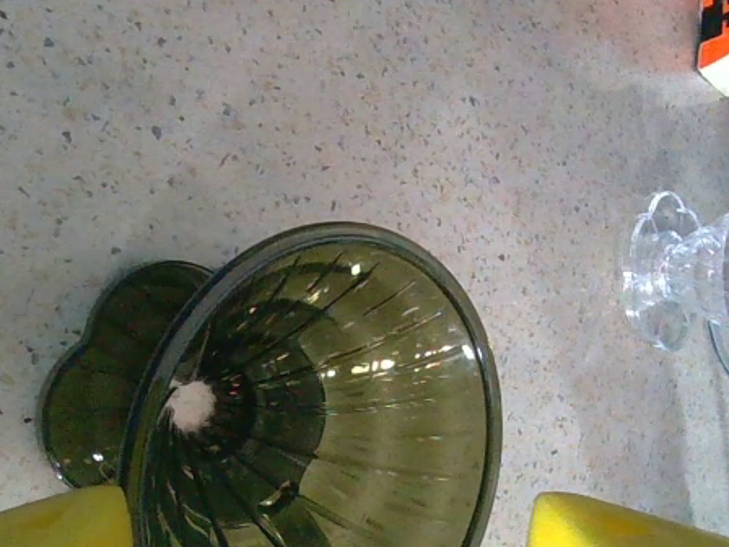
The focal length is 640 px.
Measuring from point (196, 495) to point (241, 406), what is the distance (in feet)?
0.126

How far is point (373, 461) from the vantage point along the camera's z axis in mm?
184

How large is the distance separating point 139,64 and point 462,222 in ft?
0.513

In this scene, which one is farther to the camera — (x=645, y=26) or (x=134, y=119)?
(x=645, y=26)

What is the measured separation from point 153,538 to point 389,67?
0.669 ft

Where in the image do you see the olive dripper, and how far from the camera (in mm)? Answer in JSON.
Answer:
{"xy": [319, 422], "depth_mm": 193}

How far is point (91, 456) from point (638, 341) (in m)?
0.332

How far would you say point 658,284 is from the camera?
0.412 meters

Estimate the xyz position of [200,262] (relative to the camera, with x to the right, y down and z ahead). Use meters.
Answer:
(-0.054, -0.003, 0.207)

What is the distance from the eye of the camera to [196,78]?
0.675ft

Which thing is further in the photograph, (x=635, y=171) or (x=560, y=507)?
(x=635, y=171)

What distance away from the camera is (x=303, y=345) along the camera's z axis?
0.602 ft

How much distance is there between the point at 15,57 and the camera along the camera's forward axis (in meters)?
0.170

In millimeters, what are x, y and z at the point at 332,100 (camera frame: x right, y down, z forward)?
(-12, -66, 243)

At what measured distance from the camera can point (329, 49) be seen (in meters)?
0.242

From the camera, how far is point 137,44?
193mm

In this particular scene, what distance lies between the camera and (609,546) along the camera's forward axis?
0.237ft

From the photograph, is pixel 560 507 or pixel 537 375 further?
pixel 537 375
